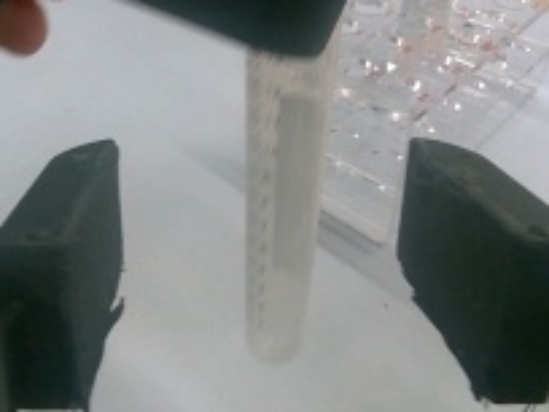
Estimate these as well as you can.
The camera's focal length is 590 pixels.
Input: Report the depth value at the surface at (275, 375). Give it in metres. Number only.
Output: 0.225
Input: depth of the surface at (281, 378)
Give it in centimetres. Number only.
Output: 22.4
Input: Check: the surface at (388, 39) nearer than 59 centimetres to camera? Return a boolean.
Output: True
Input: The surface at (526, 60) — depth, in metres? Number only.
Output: 0.331
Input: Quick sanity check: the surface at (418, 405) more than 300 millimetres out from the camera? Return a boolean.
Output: False
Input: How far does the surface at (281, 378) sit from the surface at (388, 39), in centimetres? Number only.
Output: 15.3
